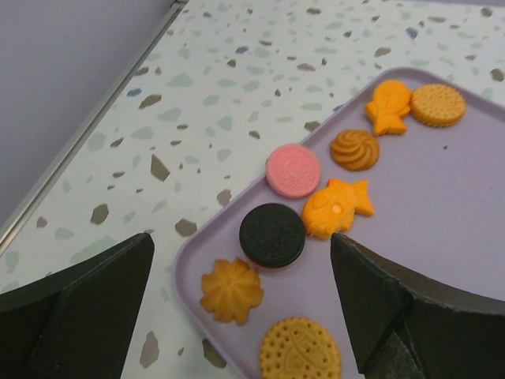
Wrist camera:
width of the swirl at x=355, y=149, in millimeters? The swirl at x=355, y=149: about 39 mm.
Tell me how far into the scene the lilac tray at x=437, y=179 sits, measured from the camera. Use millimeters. Approximately 245 mm.
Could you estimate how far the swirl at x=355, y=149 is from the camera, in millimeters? The swirl at x=355, y=149 sits about 249 mm away.
